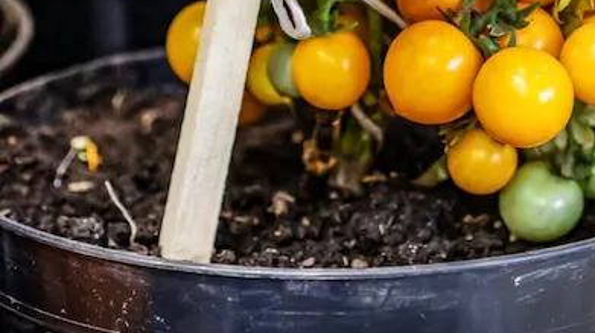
Prompt: Could you tell me the width of the cherry tomato seen at <431, 73> in inches?
Response: 1.1

Prompt: Tell me how far into the scene the cherry tomato seen at <431, 73> sits, measured from the camera. [inches]
Response: 30.2

